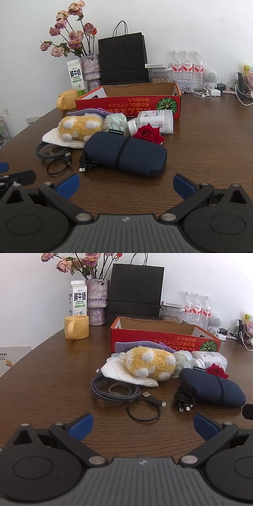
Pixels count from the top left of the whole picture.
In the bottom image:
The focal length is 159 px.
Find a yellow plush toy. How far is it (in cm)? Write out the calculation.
Location: (151, 363)
Edges: (120, 359), (175, 368)
Apparent size = √((175 − 120)² + (368 − 359)²) = 56 px
Actual size ≈ 10.8 cm
Distance = focal length × actual size ÷ apparent size = 159 × 10.8 ÷ 56 = 30.7 cm
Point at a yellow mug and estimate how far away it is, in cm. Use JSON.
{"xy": [76, 327], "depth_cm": 49.9}
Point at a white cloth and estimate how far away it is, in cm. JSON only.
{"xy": [123, 375], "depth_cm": 27.2}
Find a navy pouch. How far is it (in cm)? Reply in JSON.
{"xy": [210, 387], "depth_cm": 24.9}
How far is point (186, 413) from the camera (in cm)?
24.4
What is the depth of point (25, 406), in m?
0.208
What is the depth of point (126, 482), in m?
0.046
